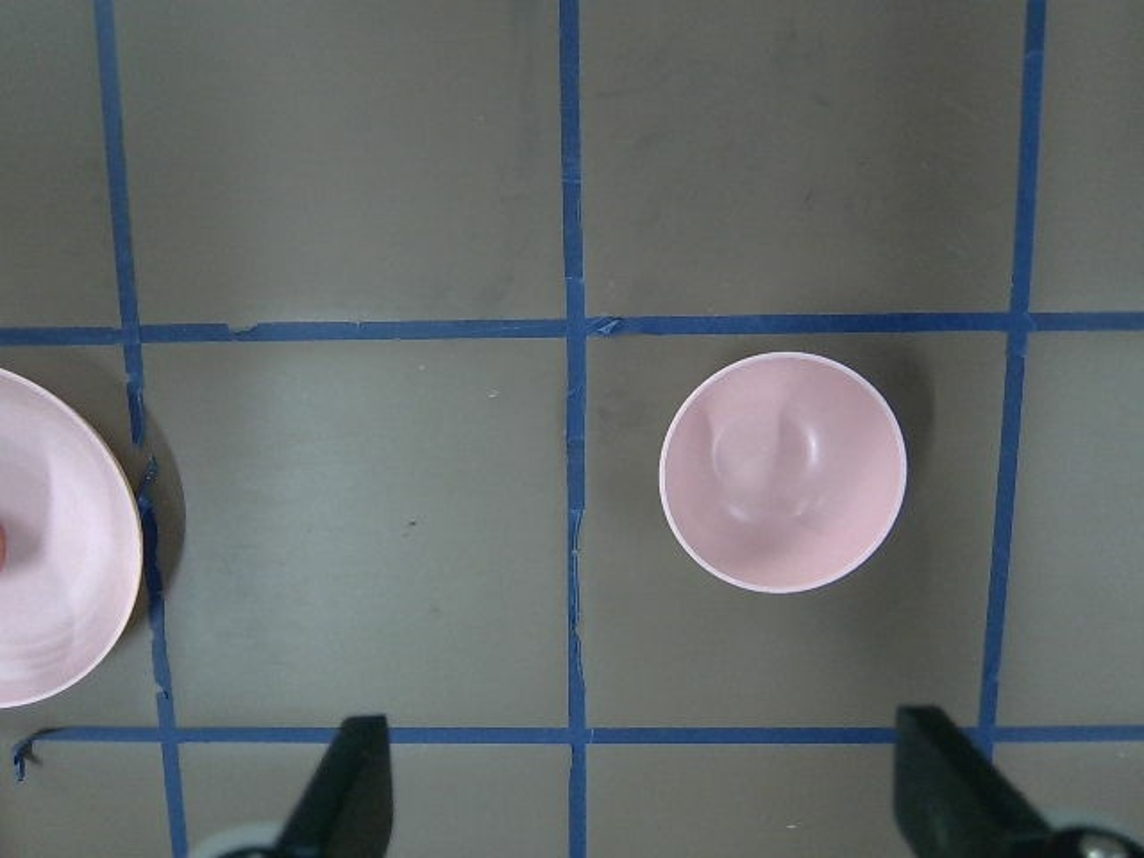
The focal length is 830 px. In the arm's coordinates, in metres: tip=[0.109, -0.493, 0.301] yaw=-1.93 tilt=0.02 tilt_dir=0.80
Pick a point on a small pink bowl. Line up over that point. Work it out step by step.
Small pink bowl: pixel (783, 447)
Going straight down, the gripper lands at: (612, 484)
Error right in the image: about 0.092 m
Error up in the image: about 0.020 m
Image right, in the arm's axes = (cos(yaw), sin(yaw)) = (cos(-1.93), sin(-1.93)) = (-0.352, -0.936)
Image up, in the arm's axes = (-sin(yaw), cos(yaw)) = (0.936, -0.352)
Move = error right * image right + error up * image up = 0.092 * (-0.352, -0.936) + 0.020 * (0.936, -0.352) = (-0.014, -0.093) m
Target = tip + move = (0.109, -0.493) + (-0.014, -0.093) = (0.095, -0.586) m
Distance to move = sqrt((-0.014)^2 + (-0.093)^2) = 0.094 m
Lined up before moving (within 0.02 m)? 0.094 >= 0.02, so no
